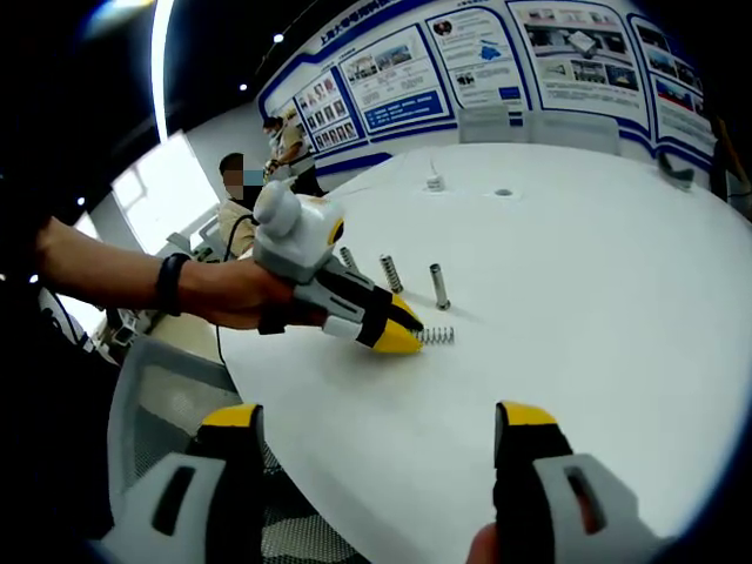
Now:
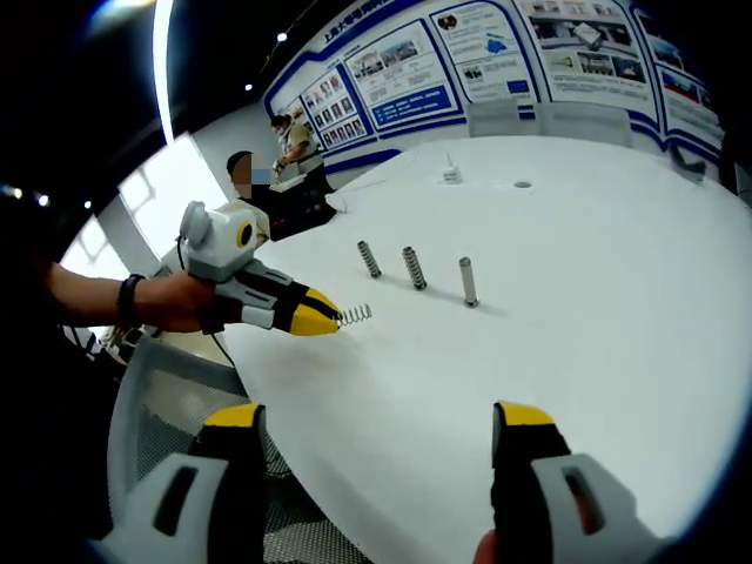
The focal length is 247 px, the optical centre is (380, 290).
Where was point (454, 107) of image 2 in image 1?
[445, 112]
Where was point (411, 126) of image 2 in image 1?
[403, 130]
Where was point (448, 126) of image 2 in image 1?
[439, 131]
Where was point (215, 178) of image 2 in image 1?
[207, 178]
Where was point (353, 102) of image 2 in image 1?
[345, 105]
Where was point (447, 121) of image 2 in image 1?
[438, 126]
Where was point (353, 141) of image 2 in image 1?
[344, 144]
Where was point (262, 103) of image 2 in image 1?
[256, 104]
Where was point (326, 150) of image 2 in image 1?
[317, 153]
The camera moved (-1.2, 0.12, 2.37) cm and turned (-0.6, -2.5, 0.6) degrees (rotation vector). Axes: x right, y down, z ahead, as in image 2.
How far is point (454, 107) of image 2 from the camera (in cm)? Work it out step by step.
In image 1: (445, 112)
Lens distortion: too large to triangulate
Estimated depth: about 173.6 cm
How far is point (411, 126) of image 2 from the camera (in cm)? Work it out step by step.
In image 1: (403, 130)
Lens distortion: too large to triangulate
Estimated depth: about 219.1 cm
